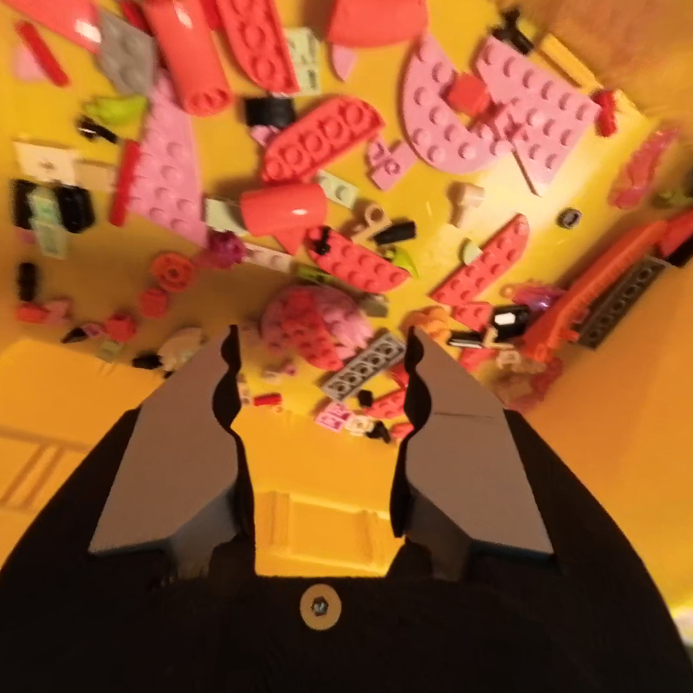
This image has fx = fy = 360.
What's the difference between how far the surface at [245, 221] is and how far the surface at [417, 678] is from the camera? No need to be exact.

8 cm.

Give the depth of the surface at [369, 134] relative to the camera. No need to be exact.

13 cm.

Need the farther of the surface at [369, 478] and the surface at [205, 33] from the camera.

The surface at [369, 478].

